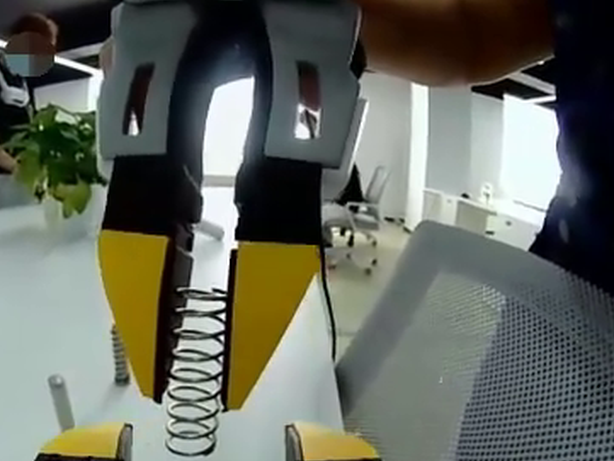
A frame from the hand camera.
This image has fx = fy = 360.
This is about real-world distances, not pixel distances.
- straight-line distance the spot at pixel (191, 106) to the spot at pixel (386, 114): 562 cm
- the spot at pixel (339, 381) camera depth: 34 cm
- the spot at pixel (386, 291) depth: 34 cm
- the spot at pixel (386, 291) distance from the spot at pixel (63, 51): 607 cm
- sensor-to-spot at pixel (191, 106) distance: 10 cm
